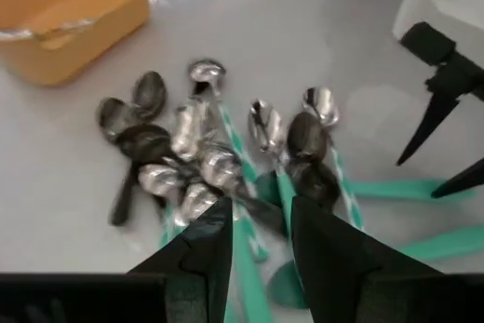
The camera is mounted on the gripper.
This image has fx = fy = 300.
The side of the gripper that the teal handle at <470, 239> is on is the right.
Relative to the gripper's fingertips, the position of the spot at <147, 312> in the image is lower.
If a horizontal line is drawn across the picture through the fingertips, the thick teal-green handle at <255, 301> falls below it.
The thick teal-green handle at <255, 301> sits 14 cm from the gripper's fingertips.
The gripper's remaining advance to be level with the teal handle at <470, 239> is 12 cm.
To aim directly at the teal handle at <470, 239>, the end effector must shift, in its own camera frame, down.
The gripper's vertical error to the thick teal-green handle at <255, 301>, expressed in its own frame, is 12 cm down.
